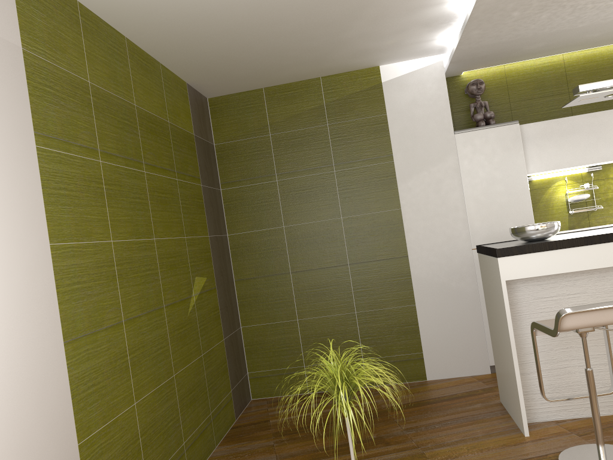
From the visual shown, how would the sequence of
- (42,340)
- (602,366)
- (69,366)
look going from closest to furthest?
(42,340) < (69,366) < (602,366)

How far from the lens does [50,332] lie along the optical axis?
6.99ft

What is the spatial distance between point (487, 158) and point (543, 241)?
1348 millimetres

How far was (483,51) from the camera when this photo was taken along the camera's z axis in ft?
14.3

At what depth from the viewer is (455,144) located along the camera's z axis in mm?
4530

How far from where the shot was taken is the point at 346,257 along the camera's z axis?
183 inches

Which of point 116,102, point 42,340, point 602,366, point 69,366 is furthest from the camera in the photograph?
point 602,366

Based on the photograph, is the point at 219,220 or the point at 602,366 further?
the point at 219,220

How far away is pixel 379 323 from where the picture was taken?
4620mm

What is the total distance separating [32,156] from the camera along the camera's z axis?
2185 mm

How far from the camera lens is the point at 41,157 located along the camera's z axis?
2241 mm

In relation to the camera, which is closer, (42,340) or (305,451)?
(42,340)

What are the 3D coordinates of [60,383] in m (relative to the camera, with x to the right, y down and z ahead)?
(-0.99, 0.62, 2.14)

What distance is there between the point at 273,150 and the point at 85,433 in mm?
3007

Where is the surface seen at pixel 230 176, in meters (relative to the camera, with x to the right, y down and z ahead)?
(-0.68, -0.48, 4.79)

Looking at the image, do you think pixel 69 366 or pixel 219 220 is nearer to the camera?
pixel 69 366

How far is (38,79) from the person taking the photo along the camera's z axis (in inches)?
90.7

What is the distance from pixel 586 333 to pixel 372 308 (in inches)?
82.9

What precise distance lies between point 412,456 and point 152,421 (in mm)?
1510

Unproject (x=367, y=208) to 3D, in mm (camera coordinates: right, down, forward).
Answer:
(535, -185, 4629)

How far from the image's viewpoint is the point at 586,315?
8.34ft

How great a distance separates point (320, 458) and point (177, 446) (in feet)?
2.88

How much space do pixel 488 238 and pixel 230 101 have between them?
8.40ft
